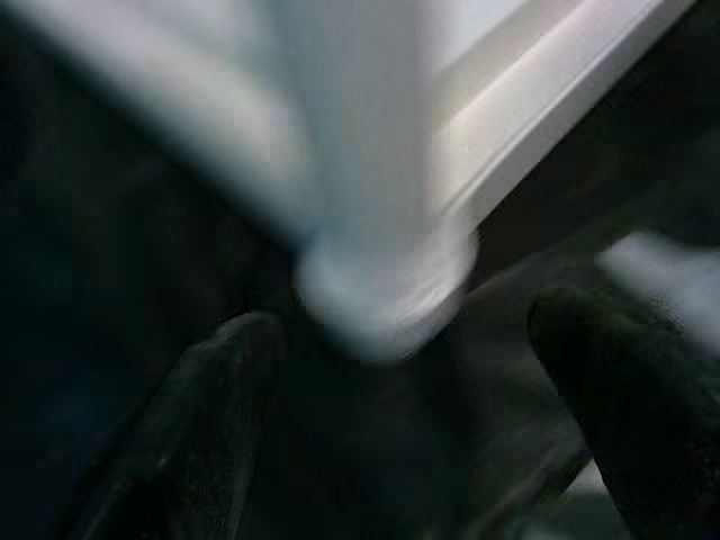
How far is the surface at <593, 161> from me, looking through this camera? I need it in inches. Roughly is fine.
7in.
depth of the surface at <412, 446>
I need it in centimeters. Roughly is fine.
13cm.
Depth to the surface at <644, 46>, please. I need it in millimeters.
202mm.
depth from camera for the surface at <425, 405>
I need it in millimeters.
136mm.
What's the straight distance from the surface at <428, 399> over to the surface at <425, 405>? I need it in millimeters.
2mm.
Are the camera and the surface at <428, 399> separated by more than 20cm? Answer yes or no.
No.
